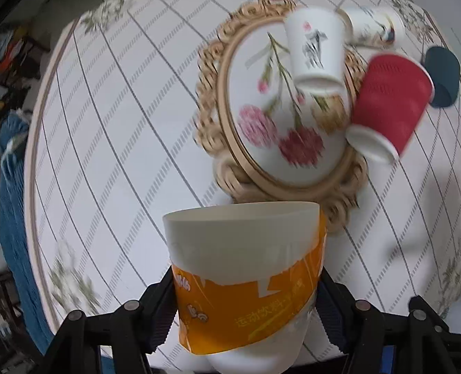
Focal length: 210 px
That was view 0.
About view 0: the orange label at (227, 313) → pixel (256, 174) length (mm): 161
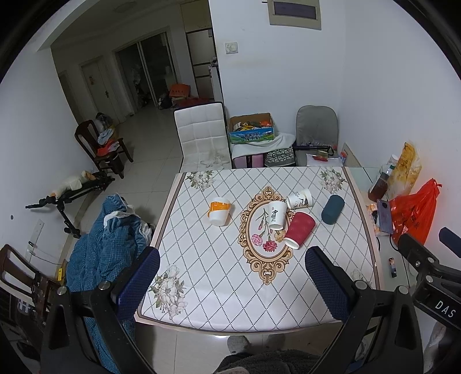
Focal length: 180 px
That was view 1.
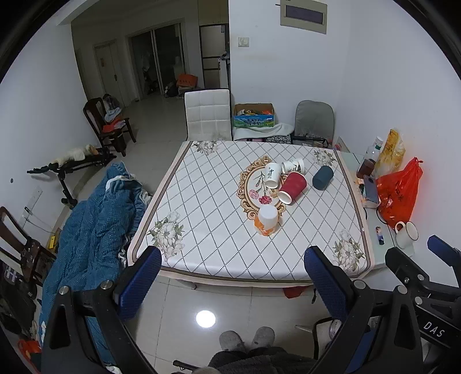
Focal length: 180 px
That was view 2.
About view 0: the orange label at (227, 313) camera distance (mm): 71
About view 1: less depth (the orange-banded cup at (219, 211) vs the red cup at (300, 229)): red cup
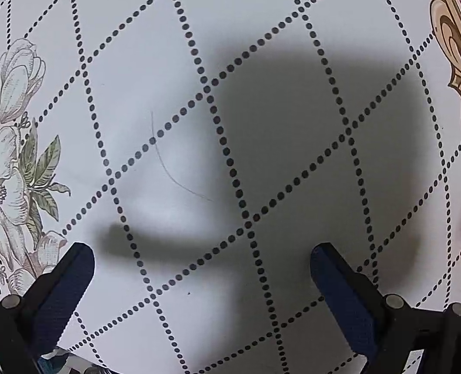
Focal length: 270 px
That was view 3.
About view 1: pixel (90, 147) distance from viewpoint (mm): 1890
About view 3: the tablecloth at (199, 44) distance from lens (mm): 115
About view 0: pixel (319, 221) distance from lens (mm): 86
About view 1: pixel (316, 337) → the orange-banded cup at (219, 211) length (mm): 1148
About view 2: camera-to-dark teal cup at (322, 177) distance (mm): 688
